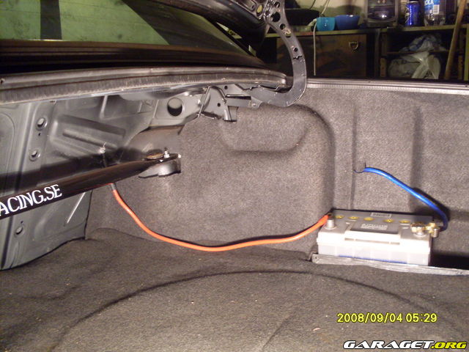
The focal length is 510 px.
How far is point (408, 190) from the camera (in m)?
1.34
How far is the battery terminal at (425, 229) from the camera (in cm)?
134.2
